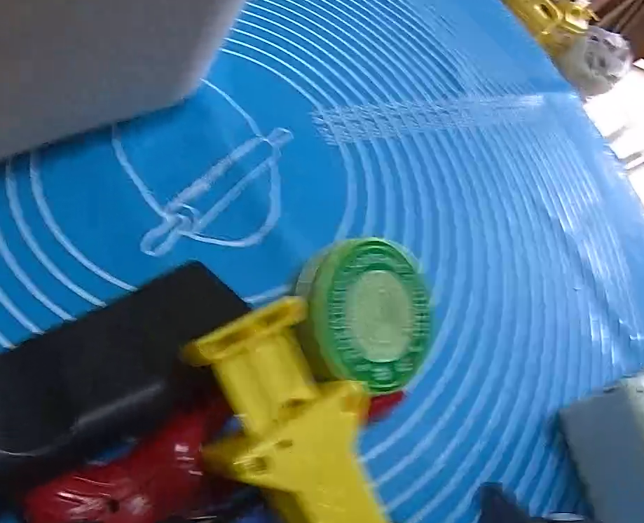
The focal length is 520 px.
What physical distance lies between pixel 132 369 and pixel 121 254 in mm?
55

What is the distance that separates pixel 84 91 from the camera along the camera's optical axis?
6.26 inches

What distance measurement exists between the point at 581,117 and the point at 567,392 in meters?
0.256

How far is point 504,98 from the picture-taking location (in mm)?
335

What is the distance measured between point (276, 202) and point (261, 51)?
0.095 m

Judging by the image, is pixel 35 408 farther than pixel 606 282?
No

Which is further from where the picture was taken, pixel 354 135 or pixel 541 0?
pixel 541 0

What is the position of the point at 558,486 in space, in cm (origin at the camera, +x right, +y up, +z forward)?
(10.8, -9.9, 20.5)

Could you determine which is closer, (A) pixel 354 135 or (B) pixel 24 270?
(B) pixel 24 270

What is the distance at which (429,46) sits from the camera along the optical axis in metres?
0.325

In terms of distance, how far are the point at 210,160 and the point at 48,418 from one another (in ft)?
0.405

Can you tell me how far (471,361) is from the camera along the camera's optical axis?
0.217m

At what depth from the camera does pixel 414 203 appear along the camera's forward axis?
0.806ft

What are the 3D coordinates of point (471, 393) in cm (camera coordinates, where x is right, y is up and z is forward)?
(6.2, -5.5, 20.8)

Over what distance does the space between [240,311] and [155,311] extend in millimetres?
25

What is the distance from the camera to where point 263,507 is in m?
0.126

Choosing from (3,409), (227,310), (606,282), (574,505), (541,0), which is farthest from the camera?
(541,0)

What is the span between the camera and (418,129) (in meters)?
0.275

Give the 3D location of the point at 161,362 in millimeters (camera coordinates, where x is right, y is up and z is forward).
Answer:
(-44, -26, 137)

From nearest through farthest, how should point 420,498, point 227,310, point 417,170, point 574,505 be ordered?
point 227,310
point 420,498
point 574,505
point 417,170

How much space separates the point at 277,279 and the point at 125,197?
0.066 m

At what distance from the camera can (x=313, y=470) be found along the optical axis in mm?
127

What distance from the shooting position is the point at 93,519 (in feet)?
0.374
